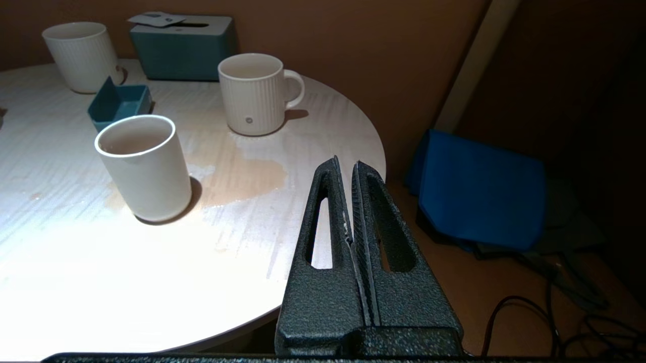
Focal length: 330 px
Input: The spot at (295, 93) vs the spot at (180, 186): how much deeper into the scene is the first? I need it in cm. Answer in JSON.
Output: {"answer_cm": 19.3}
